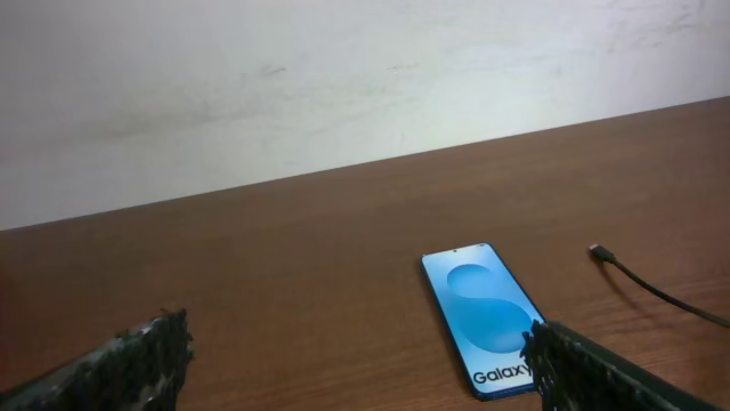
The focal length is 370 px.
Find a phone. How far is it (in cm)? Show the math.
Location: (491, 312)
Opposite edges: (450, 333), (531, 301)
Size in the image = √((531 - 450)² + (333 - 301)²) = 87 px
Physical size ≈ 7.5 cm
Distance = focal length × physical size / size in the image = 370 × 7.5 / 87 = 31.9 cm
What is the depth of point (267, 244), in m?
0.456
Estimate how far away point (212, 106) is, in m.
0.561
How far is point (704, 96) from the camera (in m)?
0.663
